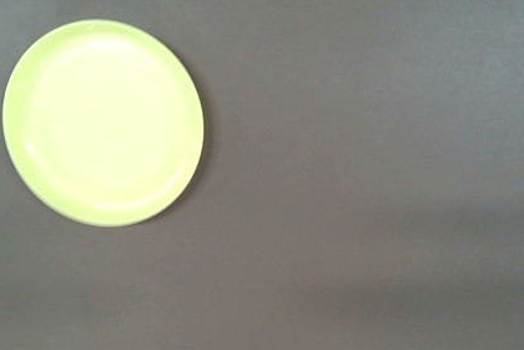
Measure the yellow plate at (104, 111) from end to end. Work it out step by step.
Real size ≈ 18.8 cm
Endpoints: (102, 20), (102, 225)
Size in pixels = 225 − 20 = 205 px
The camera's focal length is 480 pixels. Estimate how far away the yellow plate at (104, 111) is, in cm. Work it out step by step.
Depth = focal length × real size / size in pixels = 480 × 18.8 / 205 = 44.0 cm
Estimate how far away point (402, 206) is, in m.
0.484
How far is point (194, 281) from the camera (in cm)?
50.4
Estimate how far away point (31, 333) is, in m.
0.519
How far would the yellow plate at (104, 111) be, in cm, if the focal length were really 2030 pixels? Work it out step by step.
Depth = focal length × real size / size in pixels = 2030 × 18.8 / 205 = 186.2 cm
